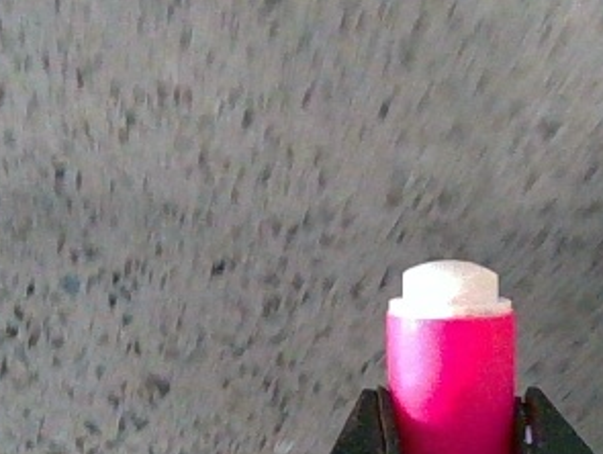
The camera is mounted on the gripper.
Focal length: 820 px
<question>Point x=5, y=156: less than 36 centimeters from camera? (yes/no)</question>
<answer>Yes</answer>
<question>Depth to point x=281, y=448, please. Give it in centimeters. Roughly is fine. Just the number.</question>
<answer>13</answer>
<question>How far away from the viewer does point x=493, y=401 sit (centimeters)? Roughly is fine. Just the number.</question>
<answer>9</answer>
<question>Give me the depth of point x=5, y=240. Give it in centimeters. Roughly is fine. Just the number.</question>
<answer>15</answer>
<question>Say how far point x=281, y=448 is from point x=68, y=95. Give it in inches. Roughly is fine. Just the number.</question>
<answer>3</answer>
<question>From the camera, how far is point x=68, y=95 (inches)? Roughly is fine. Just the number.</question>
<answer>6</answer>
